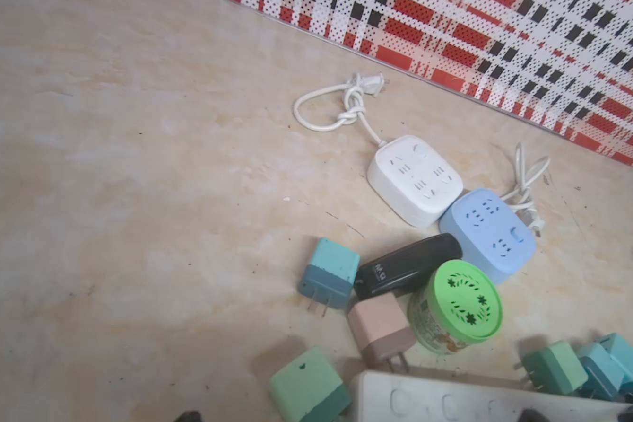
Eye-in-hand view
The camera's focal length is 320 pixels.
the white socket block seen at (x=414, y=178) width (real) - 10 centimeters
